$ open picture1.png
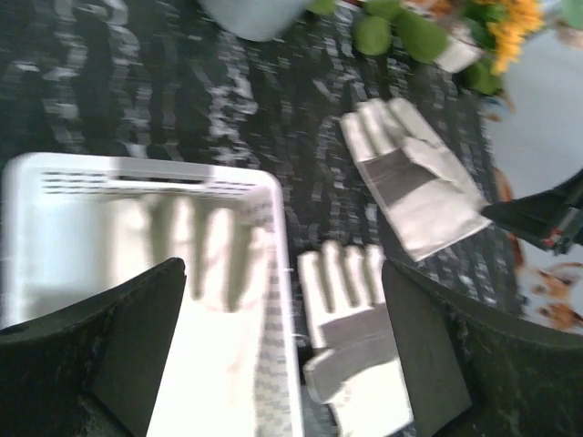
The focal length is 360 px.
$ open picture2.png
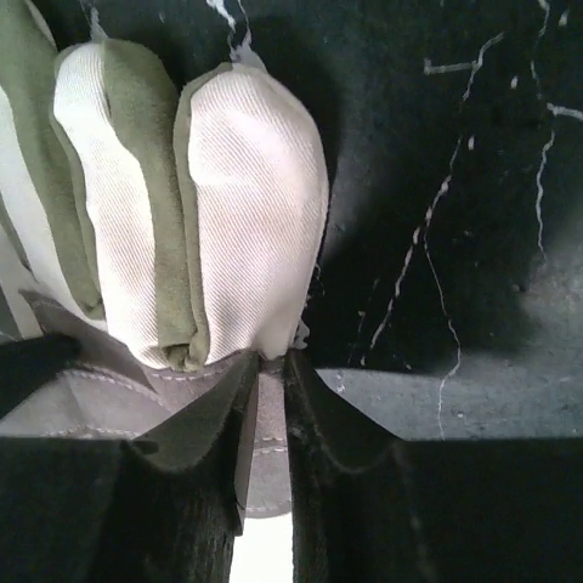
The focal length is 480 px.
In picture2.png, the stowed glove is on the left.
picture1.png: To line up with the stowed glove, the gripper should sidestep right.
